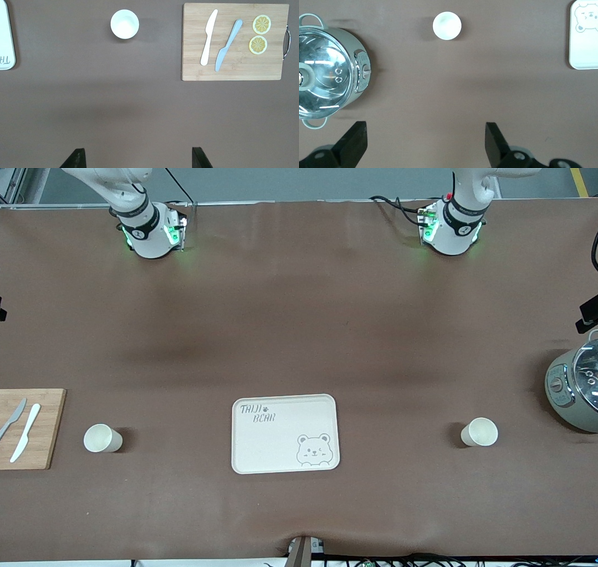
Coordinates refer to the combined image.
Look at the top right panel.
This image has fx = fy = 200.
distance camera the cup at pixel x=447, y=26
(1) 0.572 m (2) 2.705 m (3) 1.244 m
(1)
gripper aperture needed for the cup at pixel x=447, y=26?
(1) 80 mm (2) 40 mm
(1)
